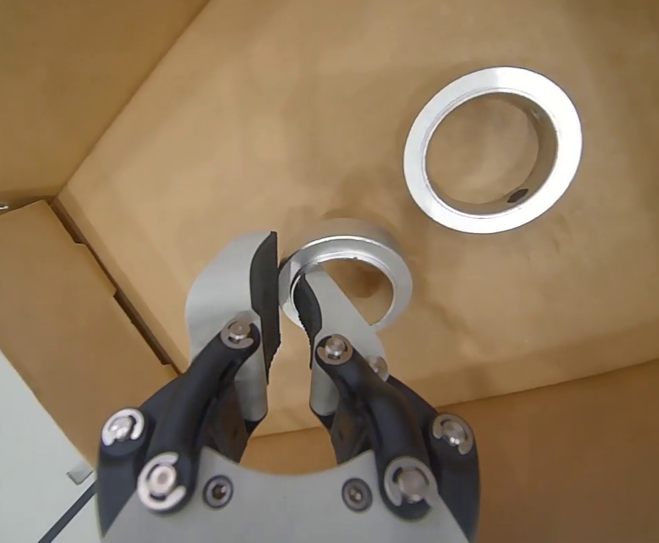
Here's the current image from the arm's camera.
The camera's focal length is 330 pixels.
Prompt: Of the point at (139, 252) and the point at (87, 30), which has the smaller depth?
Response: The point at (87, 30).

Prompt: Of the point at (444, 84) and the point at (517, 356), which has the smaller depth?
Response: The point at (444, 84).

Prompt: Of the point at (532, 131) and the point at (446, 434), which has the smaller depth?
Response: The point at (446, 434).

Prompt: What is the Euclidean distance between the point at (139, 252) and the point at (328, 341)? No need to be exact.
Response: 6 inches.

